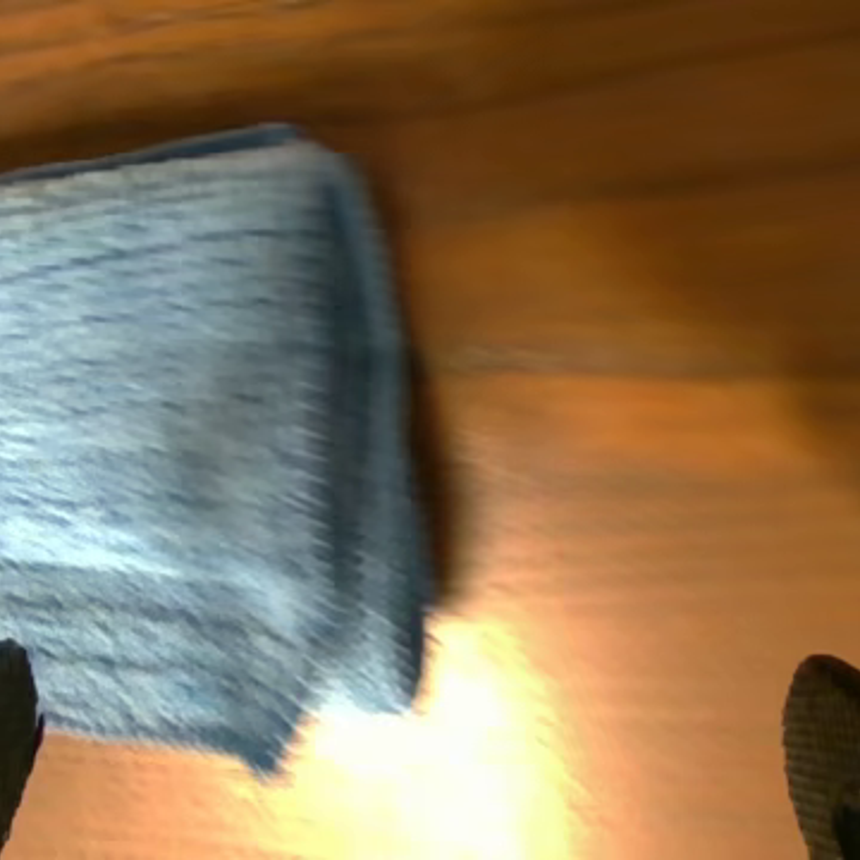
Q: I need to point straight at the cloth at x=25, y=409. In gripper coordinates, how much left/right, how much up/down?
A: Left by 6.0 cm and up by 2.2 cm
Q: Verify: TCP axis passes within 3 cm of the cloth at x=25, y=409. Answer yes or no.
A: No
